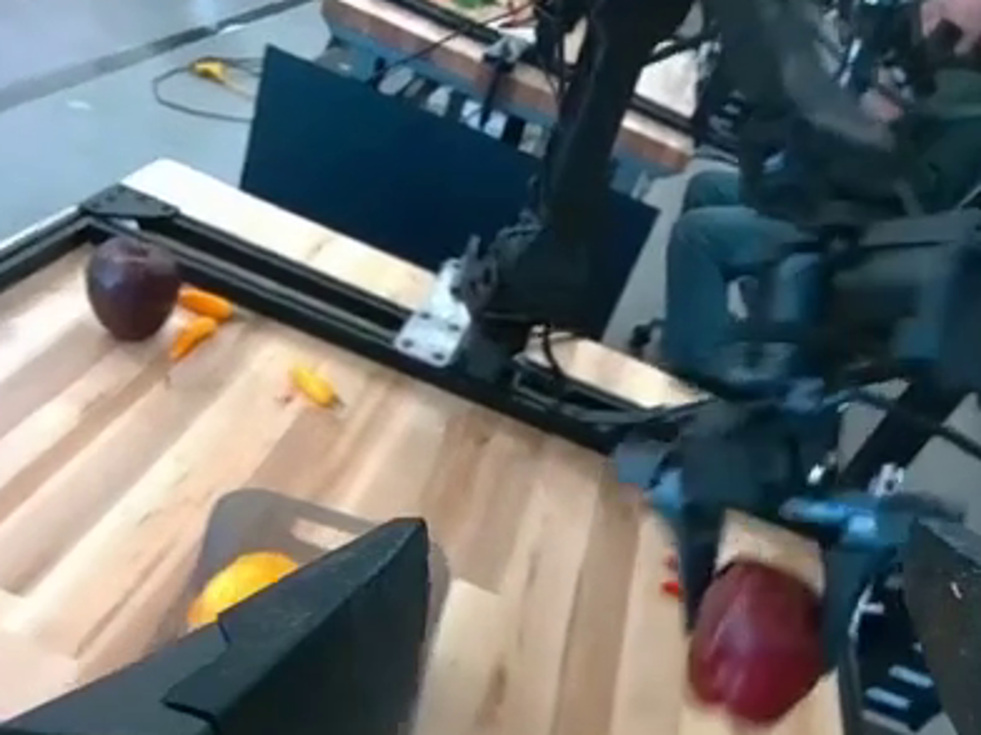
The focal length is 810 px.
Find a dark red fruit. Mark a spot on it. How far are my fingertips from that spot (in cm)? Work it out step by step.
Where the fingertips would meet: at (678, 561), depth: about 11.0 cm
Dark red fruit: at (133, 276), depth: about 60.6 cm
Forward = object depth - fingertip depth = 60.6 - 11.0 = 49.6 cm
Right of the fingertips: about -36.3 cm
Down from the fingertips: about -12.7 cm
Total distance = sqrt(forward^2 + right^2 + down^2) = sqrt(49.6^2 + (-36.3)^2 + (-12.7)^2) = 62.8 cm
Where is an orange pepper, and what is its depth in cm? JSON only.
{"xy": [201, 328], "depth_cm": 67.2}
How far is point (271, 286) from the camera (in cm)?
74.3
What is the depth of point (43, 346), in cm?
59.9
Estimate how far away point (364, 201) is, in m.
1.715
